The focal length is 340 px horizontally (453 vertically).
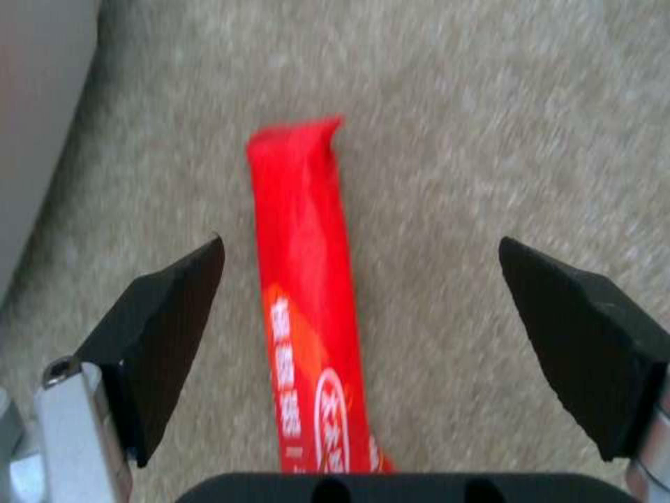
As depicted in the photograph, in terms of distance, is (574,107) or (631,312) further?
(574,107)

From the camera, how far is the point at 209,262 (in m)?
0.113

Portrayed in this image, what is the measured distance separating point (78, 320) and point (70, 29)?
111mm

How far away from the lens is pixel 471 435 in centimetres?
17.7

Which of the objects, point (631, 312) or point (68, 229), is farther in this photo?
point (68, 229)

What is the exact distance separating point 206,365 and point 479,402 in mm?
145

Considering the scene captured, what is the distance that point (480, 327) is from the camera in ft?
0.603

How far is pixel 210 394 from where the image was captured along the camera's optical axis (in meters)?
0.178

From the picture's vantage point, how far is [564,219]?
19.1cm

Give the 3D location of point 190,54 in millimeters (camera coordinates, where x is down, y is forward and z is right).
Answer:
(-89, 203, -87)

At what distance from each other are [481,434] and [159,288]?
0.541ft

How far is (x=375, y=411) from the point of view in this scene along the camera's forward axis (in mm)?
174

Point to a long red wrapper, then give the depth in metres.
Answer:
(303, 279), 0.155 metres

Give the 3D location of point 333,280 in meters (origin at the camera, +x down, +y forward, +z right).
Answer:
(0.010, 0.156, -0.001)

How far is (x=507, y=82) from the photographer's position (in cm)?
20.1

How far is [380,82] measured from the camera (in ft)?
0.658

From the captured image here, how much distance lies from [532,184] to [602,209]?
0.041 m
